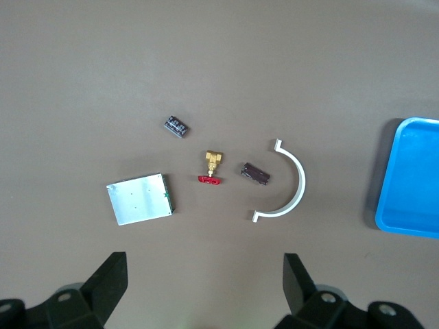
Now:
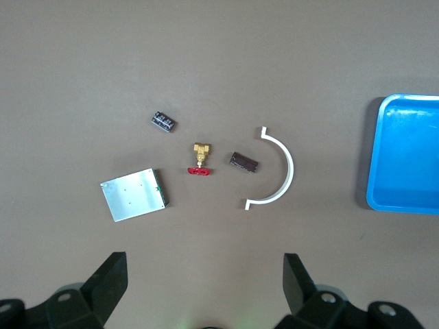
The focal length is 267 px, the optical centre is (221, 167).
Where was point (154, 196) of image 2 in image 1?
[162, 202]
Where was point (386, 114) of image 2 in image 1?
[402, 135]
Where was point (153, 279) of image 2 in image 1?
[153, 284]
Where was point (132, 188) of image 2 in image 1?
[139, 193]
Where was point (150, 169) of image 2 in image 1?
[159, 174]
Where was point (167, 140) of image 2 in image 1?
[179, 145]
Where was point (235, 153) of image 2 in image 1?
[247, 164]
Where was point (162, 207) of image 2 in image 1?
[169, 214]
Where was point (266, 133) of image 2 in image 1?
[281, 147]
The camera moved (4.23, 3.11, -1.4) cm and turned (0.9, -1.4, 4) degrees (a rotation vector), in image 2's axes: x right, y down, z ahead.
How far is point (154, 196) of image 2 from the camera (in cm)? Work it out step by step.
In image 1: (162, 202)
Lens distortion: small
Corrected for the turn = (162, 202) rotated by (-0.9, 1.4, -4) degrees = (171, 210)
Parallax in x = 171 - 154 = 17 px
Pixels from centre = 171 - 221 = -50 px
Depth = (focal length * move right - pixels from centre * move ahead) / parallax = (267 * 4.23 - (-50) * (-1.4)) / 17 = (1129.41 - 70) / 17 = 1059.41 / 17 = 62.3 cm
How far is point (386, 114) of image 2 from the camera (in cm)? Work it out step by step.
In image 1: (402, 135)
Lens distortion: small
Corrected for the turn = (402, 135) rotated by (-0.9, 1.4, -4) degrees = (409, 126)
Parallax in x = 409 - 386 = 23 px
Pixels from centre = 409 - 221 = 188 px
Depth = (focal length * move right - pixels from centre * move ahead) / parallax = (267 * 4.23 - 188 * (-1.4)) / 23 = (1129.41 - (-263.2)) / 23 = 1392.61 / 23 = 60.5 cm
